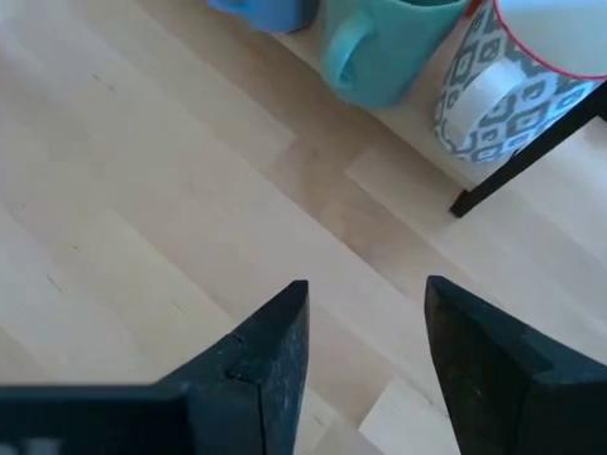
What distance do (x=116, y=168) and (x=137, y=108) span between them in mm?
55

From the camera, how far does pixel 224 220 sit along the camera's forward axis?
0.998 ft

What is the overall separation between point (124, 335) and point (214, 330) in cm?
5.6

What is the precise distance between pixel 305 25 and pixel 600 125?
1.011 ft

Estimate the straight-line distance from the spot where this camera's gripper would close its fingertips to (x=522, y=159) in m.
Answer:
0.192

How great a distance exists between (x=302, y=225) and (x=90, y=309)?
0.152 meters

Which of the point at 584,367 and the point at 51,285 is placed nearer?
the point at 584,367

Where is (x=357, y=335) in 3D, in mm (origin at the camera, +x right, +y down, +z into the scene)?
(38, 76, 285)

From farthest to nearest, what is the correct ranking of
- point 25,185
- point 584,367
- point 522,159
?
point 25,185 > point 522,159 > point 584,367

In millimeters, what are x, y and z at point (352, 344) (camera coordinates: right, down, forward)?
(34, 81, 283)

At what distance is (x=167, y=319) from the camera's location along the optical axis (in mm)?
275

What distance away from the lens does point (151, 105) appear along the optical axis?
33.1cm

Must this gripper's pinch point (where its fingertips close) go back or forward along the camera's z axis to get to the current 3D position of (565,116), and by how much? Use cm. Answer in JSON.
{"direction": "forward", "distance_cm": 9.8}

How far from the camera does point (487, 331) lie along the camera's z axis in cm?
7.1

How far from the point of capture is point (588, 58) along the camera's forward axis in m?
0.202

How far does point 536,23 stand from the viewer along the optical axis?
0.675ft

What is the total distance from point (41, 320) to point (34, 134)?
0.138 metres

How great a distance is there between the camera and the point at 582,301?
316 millimetres

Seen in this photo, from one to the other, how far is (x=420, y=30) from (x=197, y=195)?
7.38 inches

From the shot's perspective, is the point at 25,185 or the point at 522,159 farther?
the point at 25,185

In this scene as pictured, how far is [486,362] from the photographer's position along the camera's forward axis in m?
0.071

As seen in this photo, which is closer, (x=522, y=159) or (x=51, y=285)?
(x=522, y=159)

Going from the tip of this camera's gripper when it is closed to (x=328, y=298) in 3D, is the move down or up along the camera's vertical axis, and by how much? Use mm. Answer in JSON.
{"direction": "down", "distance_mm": 32}

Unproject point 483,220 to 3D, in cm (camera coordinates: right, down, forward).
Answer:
(15.1, -0.6, 33.2)

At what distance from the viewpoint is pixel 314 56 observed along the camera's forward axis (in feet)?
1.042

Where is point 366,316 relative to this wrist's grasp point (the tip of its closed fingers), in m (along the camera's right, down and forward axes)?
(0.028, 0.045, 0.183)

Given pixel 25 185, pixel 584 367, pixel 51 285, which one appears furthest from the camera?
pixel 25 185
